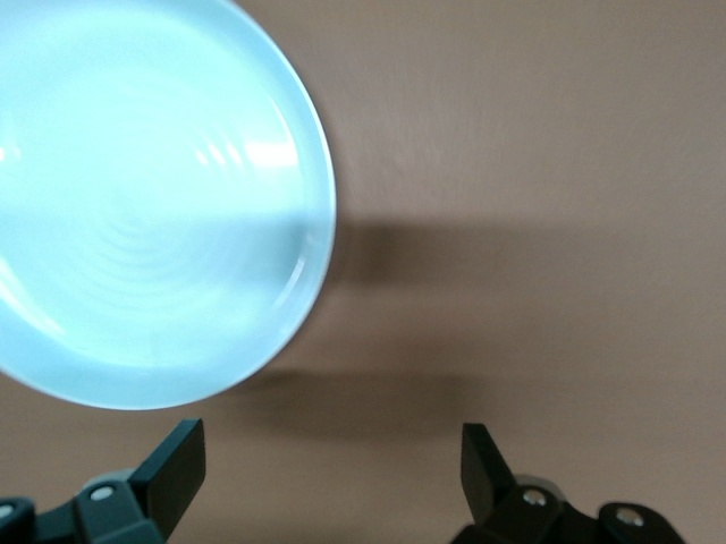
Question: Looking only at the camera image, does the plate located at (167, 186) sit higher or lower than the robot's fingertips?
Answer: Higher

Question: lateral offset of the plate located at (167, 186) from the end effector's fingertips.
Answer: 76 millimetres to the left

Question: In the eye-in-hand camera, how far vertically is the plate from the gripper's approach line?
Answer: 94 millimetres up

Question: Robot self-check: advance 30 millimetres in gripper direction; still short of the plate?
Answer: Yes

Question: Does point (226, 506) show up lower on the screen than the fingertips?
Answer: Yes

